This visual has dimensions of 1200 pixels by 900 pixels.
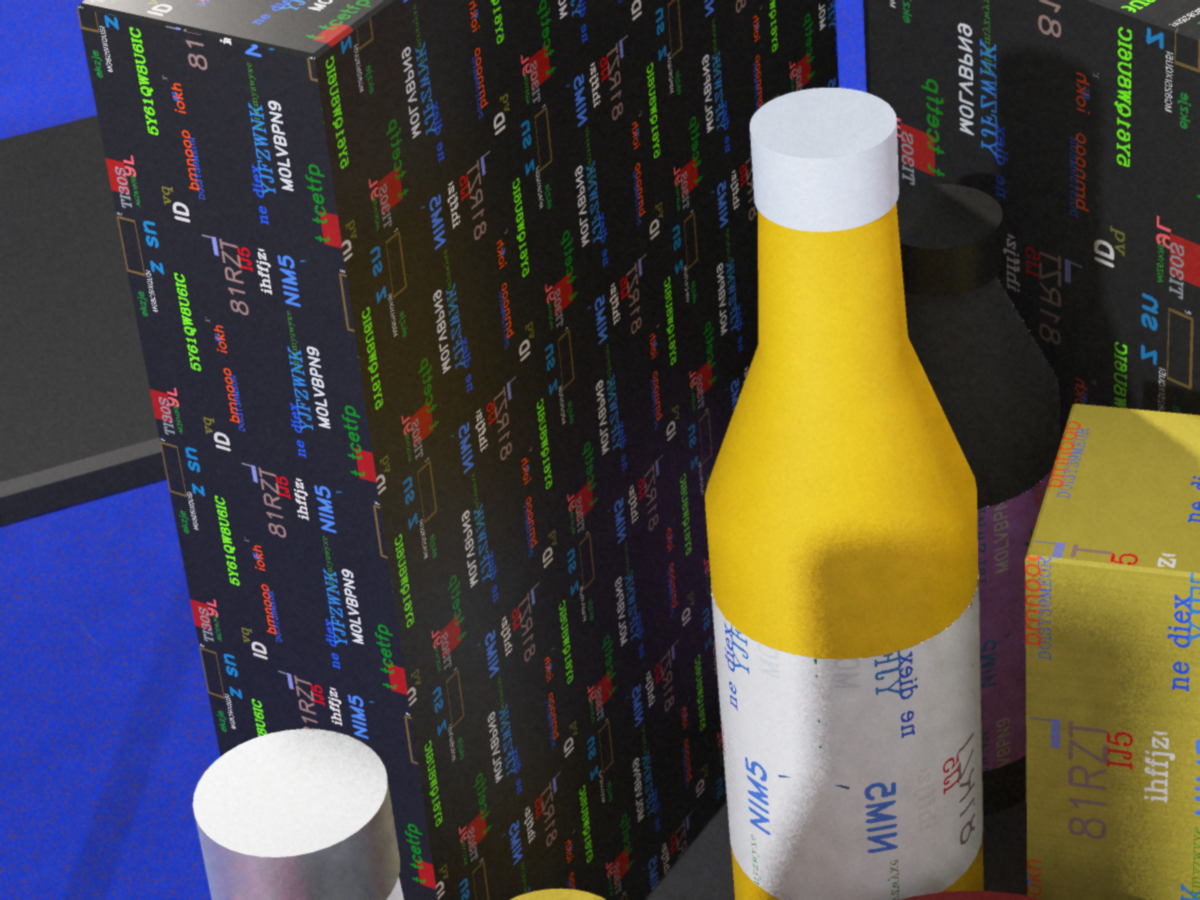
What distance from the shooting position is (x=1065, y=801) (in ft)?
2.388

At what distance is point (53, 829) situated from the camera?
2.274 metres

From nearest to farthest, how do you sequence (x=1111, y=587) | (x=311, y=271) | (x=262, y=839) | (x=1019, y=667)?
(x=262, y=839)
(x=311, y=271)
(x=1111, y=587)
(x=1019, y=667)

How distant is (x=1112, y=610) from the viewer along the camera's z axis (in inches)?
27.29

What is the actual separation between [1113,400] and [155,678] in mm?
1695

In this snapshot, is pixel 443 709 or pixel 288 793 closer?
pixel 288 793

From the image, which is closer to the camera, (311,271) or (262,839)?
(262,839)

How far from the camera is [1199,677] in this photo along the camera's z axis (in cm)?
69.7

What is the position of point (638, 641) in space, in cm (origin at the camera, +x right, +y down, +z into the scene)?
(0.9, 4.6, 76.5)

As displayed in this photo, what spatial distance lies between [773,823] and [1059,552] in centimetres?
9.5

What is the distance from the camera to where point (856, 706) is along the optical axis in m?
0.700

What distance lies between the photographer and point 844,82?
3103mm

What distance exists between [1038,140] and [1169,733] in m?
0.152

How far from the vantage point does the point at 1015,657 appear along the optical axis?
0.795m

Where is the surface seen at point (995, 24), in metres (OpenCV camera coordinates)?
(0.094, -0.102, 0.761)

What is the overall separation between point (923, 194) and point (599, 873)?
0.182 meters

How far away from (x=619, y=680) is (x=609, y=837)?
0.139 feet

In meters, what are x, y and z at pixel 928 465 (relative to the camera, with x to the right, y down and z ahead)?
(0.070, 0.003, 0.682)

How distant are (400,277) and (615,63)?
0.278 feet

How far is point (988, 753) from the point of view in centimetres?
80.8

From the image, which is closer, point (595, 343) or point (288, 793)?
point (288, 793)

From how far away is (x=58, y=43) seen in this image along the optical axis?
331.2 centimetres

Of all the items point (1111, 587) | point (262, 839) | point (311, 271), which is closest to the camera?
point (262, 839)
